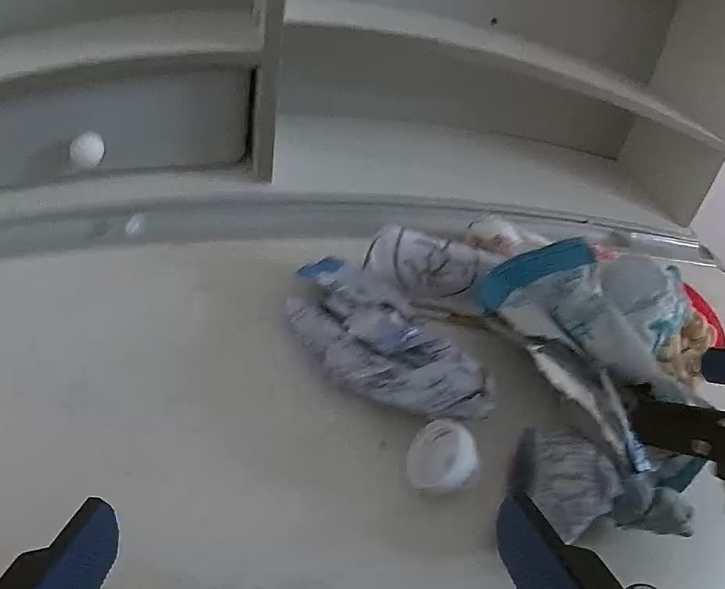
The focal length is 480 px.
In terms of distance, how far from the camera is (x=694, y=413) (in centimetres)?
14.6

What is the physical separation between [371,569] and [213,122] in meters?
0.297

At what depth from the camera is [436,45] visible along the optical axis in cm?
29.9

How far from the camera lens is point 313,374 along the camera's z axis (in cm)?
23.0

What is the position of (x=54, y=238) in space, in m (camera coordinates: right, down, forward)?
(-0.199, -0.044, 0.270)

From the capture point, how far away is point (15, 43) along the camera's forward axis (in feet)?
0.949

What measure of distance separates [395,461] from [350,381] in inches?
1.65

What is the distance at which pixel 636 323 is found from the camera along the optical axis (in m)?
0.239

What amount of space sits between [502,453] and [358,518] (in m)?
0.080

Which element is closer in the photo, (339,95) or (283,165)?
(283,165)

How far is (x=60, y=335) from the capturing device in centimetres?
21.6

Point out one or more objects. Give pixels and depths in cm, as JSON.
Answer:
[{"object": "round white knob", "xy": [87, 150], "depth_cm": 28.6}]

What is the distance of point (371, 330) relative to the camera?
22.3 centimetres

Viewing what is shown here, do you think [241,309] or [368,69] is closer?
[241,309]

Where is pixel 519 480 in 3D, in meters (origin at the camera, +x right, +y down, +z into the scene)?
(0.075, 0.083, 0.204)

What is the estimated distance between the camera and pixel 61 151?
0.294m

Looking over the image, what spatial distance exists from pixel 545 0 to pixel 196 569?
1.845ft

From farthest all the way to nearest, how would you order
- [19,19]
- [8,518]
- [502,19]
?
1. [502,19]
2. [19,19]
3. [8,518]
